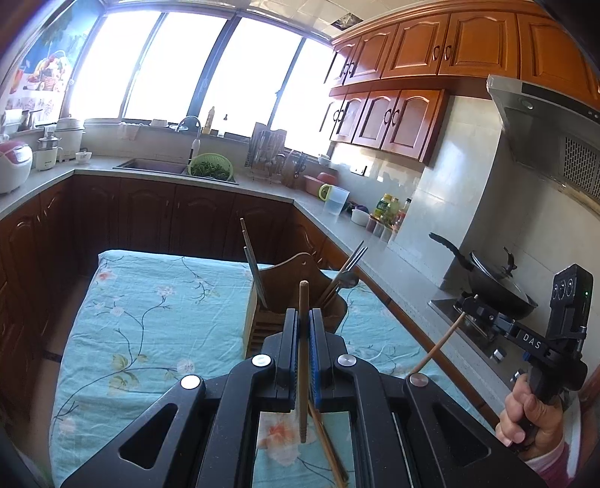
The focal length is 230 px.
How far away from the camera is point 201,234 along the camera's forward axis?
1305 millimetres

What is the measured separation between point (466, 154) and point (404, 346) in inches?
32.85

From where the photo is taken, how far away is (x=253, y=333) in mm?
339

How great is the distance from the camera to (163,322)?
1.184 feet

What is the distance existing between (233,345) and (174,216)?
1.078 meters

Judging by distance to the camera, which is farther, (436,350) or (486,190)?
(486,190)

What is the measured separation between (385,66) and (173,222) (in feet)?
5.078

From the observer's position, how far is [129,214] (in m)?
1.034

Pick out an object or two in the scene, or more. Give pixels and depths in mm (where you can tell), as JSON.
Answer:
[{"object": "jug", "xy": [336, 199], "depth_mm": 1380}, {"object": "teal floral cloth", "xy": [150, 319], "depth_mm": 352}, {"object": "wooden utensil holder", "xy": [296, 268], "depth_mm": 380}, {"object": "green colander", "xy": [210, 169], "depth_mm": 1372}, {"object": "black pan", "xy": [491, 278], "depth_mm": 536}, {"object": "wooden chopstick", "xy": [303, 375]}]

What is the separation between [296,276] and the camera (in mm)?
382

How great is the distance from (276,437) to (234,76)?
2.165 meters

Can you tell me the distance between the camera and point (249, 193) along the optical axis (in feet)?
4.272

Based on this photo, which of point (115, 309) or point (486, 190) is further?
point (486, 190)

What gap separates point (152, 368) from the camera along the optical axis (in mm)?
272

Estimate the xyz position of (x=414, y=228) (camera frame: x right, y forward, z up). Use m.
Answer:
(0.529, 1.016, 0.133)

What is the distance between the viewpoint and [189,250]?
1322 mm

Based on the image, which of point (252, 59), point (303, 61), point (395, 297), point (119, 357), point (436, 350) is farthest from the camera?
point (303, 61)

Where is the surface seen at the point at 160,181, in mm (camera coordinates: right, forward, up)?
(-780, 1040, 404)
